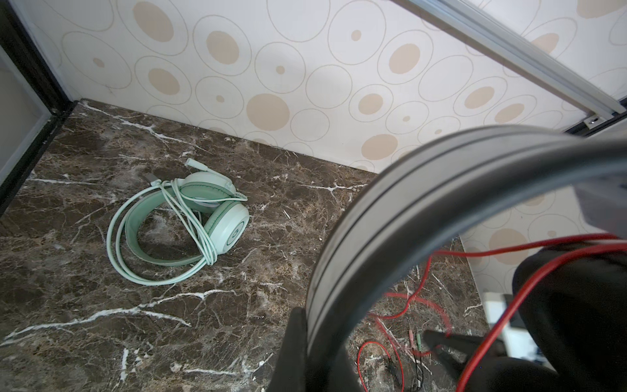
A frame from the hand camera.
Taking depth into account, the spot at [258, 206] and the mint-green headset at [231, 223] are 14 centimeters apart.
In camera coordinates, the mint-green headset at [231, 223] has a depth of 39 centimeters.
Seen from the camera, the spot at [335, 119] lies at a depth of 57 centimeters.
Relative to the camera, the spot at [124, 134] is deeper than the spot at [275, 31] by 9 centimeters.
Seen from the camera, the spot at [120, 65] lies at a depth of 44 centimeters.
The depth at the spot at [62, 243] is 37 centimeters.
